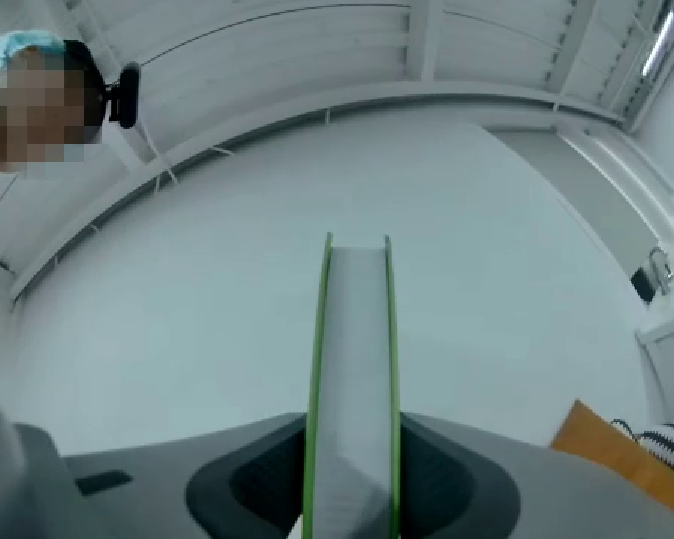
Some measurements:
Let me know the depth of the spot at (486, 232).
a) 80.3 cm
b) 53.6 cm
a
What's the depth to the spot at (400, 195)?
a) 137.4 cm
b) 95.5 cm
b
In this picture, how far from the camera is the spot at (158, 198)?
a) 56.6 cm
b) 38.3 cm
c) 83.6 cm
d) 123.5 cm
d
